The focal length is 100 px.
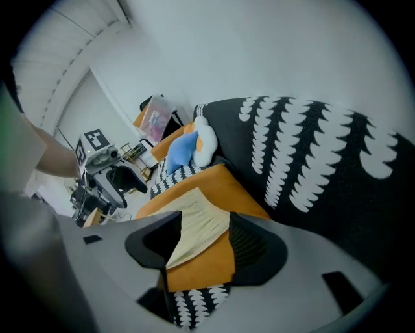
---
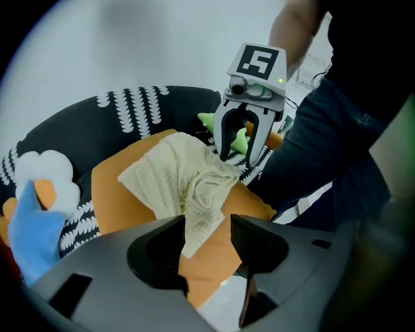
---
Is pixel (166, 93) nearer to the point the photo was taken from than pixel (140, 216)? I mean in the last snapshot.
no
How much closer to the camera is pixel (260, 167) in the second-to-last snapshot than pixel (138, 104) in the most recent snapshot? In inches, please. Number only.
3.2
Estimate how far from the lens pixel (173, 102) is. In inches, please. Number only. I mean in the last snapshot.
16.5
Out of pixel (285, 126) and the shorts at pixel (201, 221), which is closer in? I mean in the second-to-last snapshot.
pixel (285, 126)
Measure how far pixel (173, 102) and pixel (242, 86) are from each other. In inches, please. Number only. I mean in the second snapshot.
16.7
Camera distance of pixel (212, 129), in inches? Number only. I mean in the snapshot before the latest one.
19.4
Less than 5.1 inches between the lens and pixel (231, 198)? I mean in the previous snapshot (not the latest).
no
